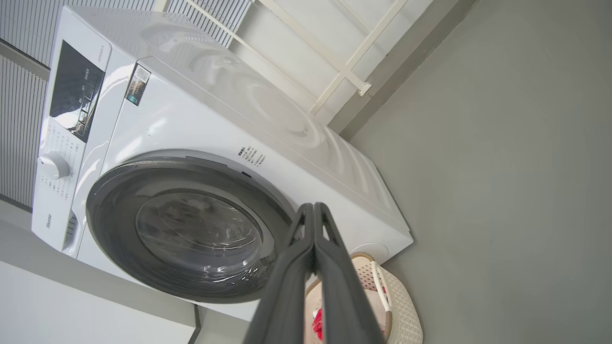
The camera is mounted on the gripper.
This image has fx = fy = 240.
Prompt: Guess how far point 69,150 is from the lens.
A: 438mm B: 728mm
Response: A

Prompt: Distance between point 181,116 and point 515,27 please
A: 1481mm B: 976mm C: 2247mm
Response: B

Prompt: Say how far point 422,116 is from point 121,18.
A: 251mm B: 478mm C: 910mm
Response: C

Prompt: Could you estimate how far point 515,27 is from the camera?
A: 1282mm B: 686mm
Response: B

Prompt: How much distance separates the camera from point 422,116?
A: 871mm B: 1282mm
Response: A

Prompt: Of the two, point 358,259 and point 181,116, which one is farther back?
A: point 358,259 B: point 181,116
Response: A

Prompt: Which is closer to where the photo was taken from, point 121,18 or point 328,119?
A: point 121,18 B: point 328,119
Response: A

Prompt: How far off is point 358,259 from point 69,150?
A: 1061mm B: 638mm C: 231mm D: 384mm
Response: B

